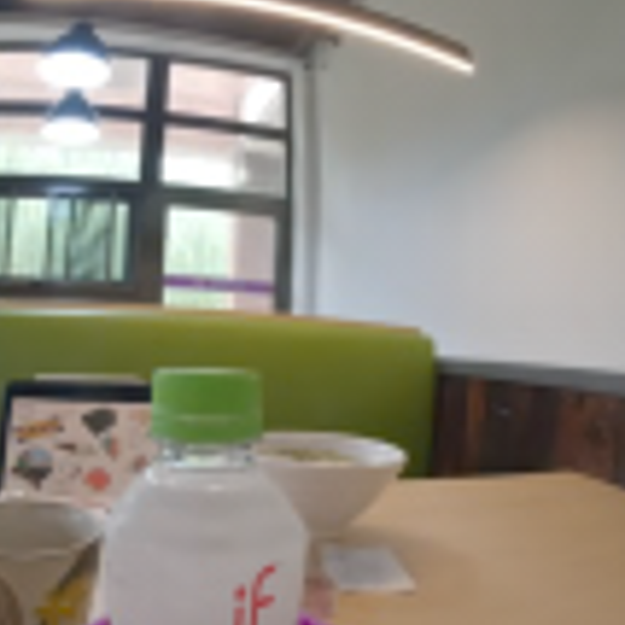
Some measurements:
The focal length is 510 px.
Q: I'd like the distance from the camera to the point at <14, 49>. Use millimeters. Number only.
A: 2574
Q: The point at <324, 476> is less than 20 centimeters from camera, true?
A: Nope.
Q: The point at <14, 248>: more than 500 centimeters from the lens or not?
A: Nope.
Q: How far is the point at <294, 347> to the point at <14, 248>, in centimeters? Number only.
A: 208
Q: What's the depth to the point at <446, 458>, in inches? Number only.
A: 56
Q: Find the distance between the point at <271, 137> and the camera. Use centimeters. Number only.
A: 326
